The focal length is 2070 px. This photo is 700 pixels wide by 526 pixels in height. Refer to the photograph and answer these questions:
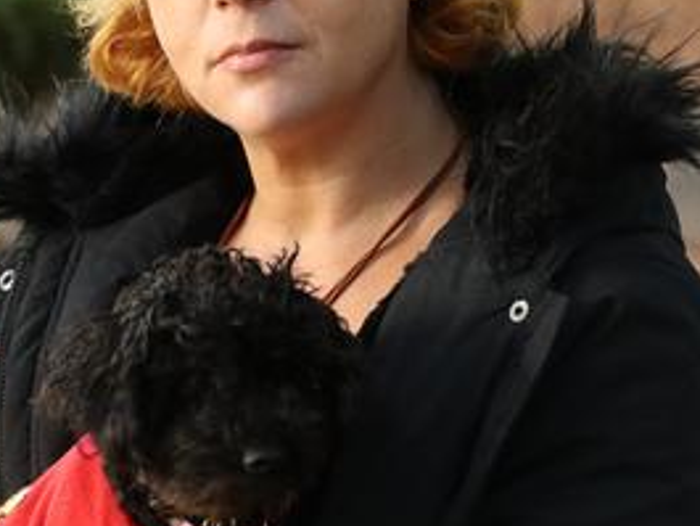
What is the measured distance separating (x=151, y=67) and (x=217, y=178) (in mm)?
177

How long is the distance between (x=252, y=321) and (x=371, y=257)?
397mm

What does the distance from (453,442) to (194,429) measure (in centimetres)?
27

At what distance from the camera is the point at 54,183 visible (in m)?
2.69

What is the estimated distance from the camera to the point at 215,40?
2423mm

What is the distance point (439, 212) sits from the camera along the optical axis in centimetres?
250

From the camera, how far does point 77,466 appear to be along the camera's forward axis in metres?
2.32

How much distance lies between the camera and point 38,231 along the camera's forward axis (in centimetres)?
270

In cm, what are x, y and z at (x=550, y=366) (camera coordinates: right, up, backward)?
(21, -11, -216)

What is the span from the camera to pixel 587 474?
2119 millimetres

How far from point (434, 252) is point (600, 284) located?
22cm

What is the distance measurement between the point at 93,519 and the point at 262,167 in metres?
0.55

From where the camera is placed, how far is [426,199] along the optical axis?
2.53 meters

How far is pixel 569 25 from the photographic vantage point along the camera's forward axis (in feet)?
8.12

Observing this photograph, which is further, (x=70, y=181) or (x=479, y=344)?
(x=70, y=181)

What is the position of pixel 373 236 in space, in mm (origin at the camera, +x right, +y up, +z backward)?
(29, 32, -2538)

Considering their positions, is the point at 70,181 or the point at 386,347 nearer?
the point at 386,347

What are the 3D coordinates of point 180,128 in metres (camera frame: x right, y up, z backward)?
(-0.23, 0.18, -2.77)

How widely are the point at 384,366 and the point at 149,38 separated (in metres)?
0.75

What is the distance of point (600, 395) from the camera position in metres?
2.14

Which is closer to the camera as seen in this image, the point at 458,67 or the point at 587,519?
the point at 587,519
